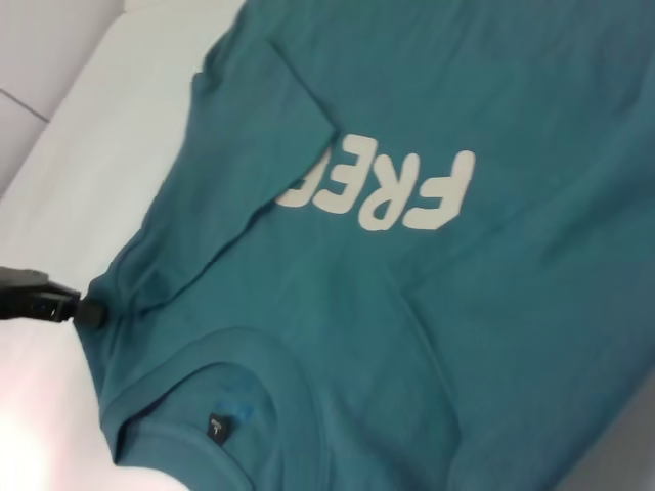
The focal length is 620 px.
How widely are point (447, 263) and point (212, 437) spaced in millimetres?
172

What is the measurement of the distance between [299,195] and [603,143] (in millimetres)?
200

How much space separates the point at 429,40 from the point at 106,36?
592 mm

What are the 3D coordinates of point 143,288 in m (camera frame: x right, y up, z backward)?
(-0.148, -0.032, -0.486)

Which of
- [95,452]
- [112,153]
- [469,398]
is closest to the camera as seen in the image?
[469,398]

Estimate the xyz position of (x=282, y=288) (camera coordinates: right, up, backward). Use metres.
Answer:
(-0.032, -0.026, -0.390)

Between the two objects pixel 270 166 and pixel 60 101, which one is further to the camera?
pixel 60 101

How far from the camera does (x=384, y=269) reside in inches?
13.54

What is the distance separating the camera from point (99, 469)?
422mm

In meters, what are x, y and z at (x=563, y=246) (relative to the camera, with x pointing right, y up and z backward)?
(0.104, 0.001, -0.282)

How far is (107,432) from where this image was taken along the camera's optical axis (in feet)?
1.38

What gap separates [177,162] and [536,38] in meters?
0.33

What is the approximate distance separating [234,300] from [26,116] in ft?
1.90

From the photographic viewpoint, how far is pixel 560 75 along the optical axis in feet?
1.08

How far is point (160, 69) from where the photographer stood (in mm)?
685

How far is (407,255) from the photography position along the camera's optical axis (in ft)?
1.11

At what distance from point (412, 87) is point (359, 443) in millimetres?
225

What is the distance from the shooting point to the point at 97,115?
73.4 centimetres

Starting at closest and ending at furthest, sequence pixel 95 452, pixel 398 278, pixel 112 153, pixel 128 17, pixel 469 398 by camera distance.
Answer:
pixel 469 398 → pixel 398 278 → pixel 95 452 → pixel 112 153 → pixel 128 17

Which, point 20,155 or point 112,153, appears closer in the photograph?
point 112,153

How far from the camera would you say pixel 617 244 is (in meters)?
0.27

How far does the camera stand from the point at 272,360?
14.33 inches

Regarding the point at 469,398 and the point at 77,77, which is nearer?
the point at 469,398
